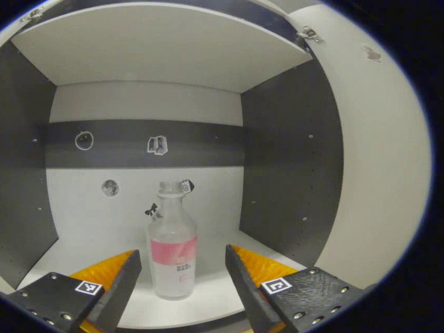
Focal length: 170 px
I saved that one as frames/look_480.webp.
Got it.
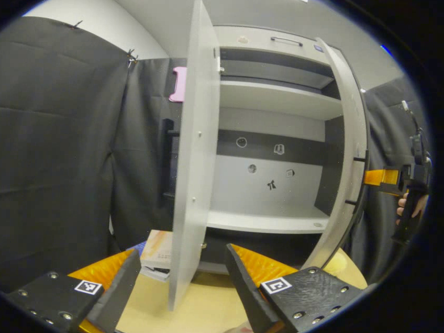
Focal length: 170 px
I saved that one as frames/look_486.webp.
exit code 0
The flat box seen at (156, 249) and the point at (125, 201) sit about 19.6 inches from each other.
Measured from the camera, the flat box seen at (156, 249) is 23.7 inches away.
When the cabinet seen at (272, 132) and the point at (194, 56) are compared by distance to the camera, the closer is the point at (194, 56).
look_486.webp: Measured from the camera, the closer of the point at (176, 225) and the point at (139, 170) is the point at (176, 225).
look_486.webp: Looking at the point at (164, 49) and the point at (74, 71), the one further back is the point at (164, 49).
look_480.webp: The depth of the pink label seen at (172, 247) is 6.3 inches.
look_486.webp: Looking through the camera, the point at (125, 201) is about 36.5 inches away.
